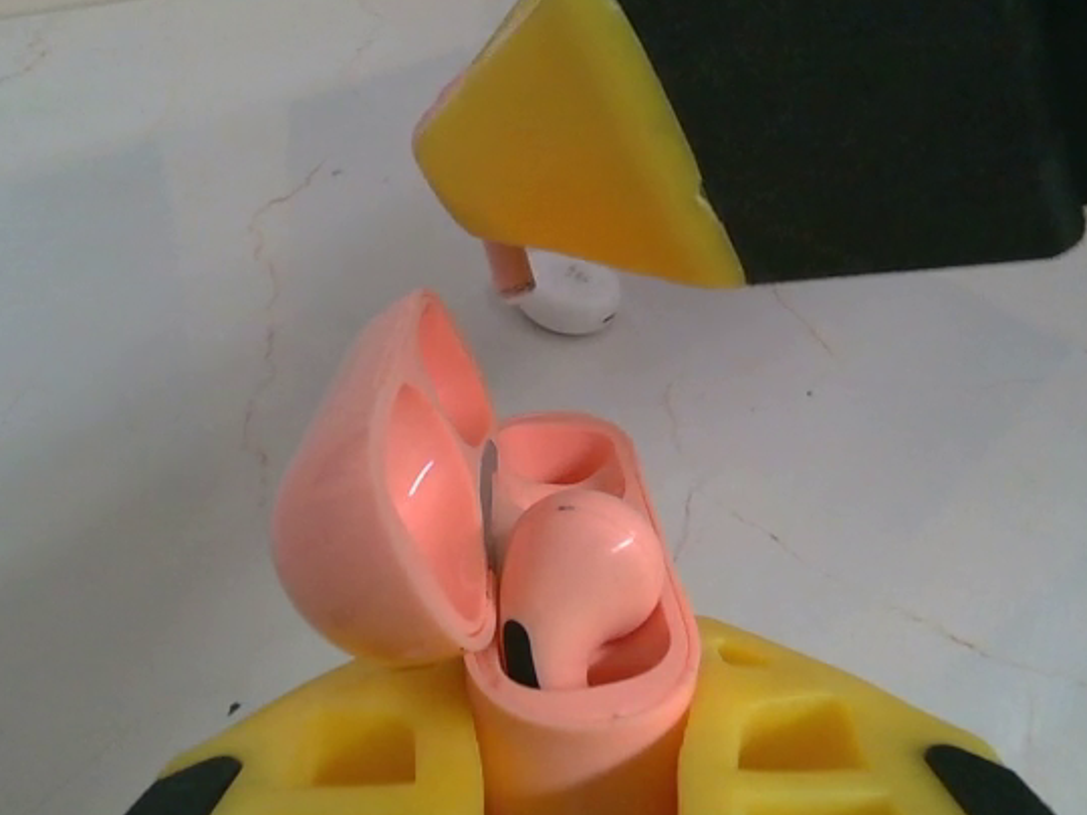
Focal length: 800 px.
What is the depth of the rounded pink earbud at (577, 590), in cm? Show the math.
True size ≈ 1.4 cm
Edge pixels: (499, 590), (660, 590)
Size in the image = 660 - 499 = 161 px
Depth = focal length × true size / size in the image = 800 × 1.4 / 161 = 7.0 cm
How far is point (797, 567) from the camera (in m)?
0.29
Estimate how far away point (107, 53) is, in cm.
45.1
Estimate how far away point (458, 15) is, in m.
0.61
